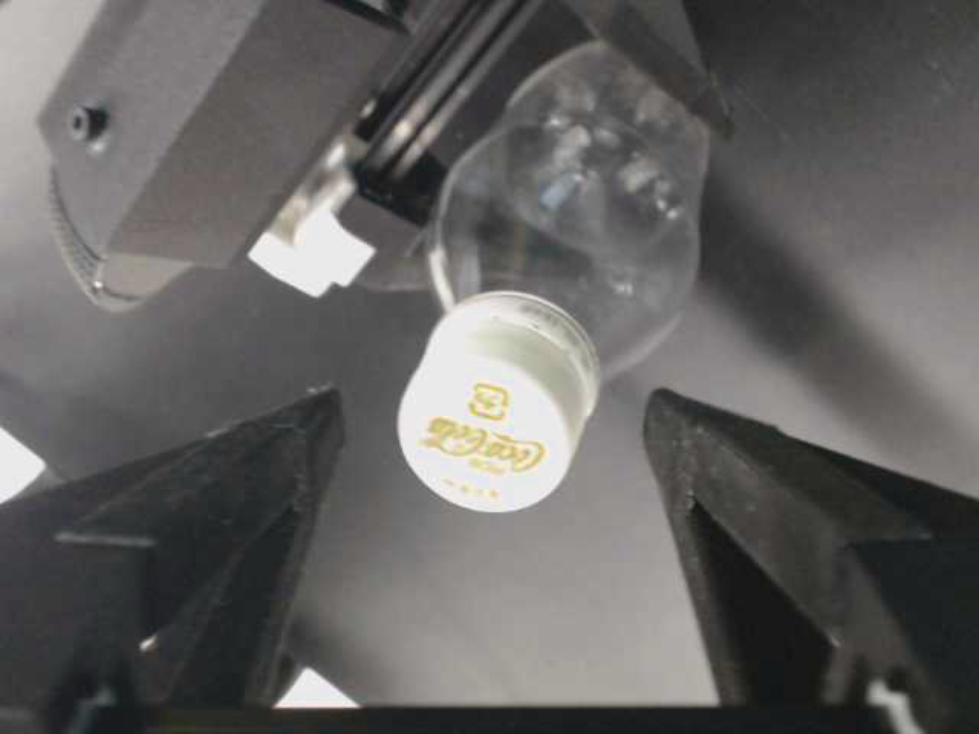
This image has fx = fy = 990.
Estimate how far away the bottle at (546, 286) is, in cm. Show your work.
Actual size ≈ 6.0 cm
Endpoints: (438, 208), (642, 356)
Size in the image = √((642 − 438)² + (356 − 208)²) = 252 px
Depth = focal length × actual size / size in the image = 990 × 6.0 / 252 = 23.6 cm
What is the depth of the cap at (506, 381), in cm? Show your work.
Actual size ≈ 4.0 cm
Endpoints: (456, 504), (540, 299)
Size in the image = √((540 − 456)² + (504 − 299)²) = 222 px
Depth = focal length × actual size / size in the image = 990 × 4.0 / 222 = 17.8 cm
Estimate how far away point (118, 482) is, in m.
0.105
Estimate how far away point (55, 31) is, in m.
0.362
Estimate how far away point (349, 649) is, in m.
0.484
